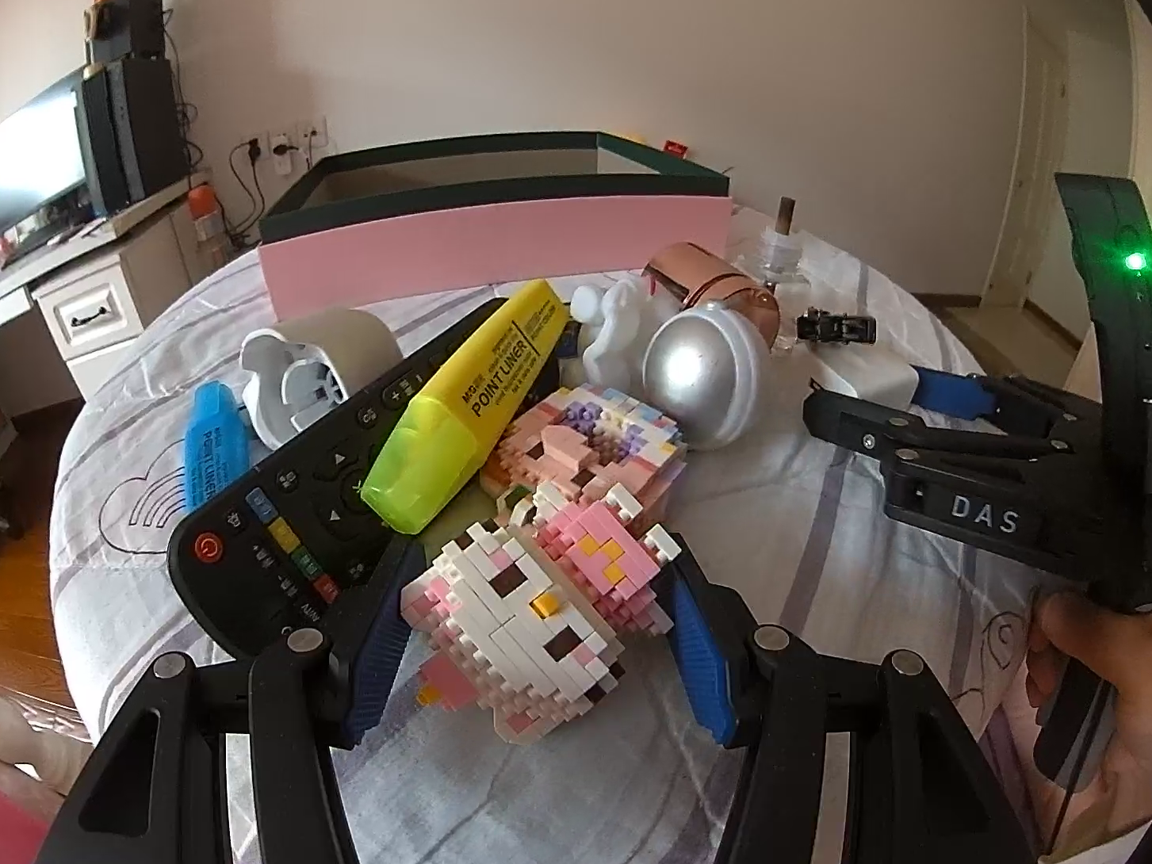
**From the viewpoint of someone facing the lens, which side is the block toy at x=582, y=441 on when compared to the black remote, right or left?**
Left.

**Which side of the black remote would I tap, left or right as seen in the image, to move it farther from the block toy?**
Right.

